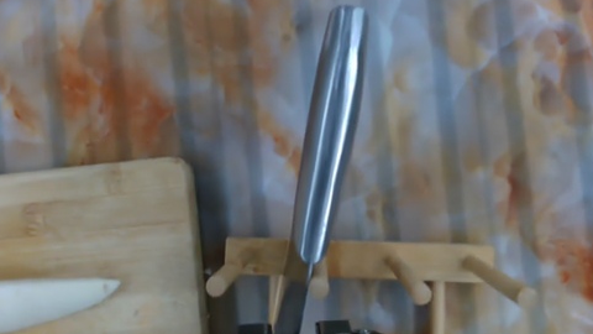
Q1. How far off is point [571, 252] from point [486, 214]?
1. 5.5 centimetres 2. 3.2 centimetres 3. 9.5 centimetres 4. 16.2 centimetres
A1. 1

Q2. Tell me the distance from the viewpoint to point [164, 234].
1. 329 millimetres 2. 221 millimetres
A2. 1

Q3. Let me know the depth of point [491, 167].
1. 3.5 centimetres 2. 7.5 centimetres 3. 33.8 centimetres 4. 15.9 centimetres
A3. 3

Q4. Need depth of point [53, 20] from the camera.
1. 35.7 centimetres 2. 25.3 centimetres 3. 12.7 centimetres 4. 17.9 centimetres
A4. 1

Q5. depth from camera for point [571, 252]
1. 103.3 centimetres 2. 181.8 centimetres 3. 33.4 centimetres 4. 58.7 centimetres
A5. 3

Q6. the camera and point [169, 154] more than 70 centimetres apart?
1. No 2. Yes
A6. 1

